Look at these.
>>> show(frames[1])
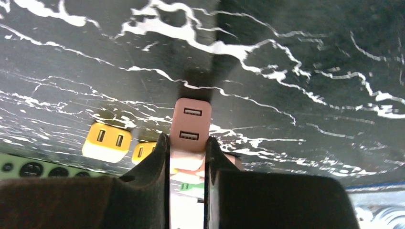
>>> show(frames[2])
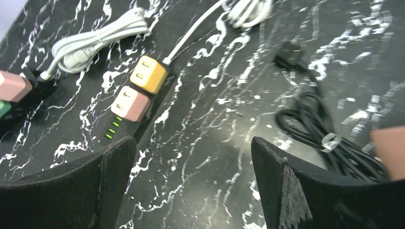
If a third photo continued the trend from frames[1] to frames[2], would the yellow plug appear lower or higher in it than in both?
Higher
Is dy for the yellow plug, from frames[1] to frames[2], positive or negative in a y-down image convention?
Negative
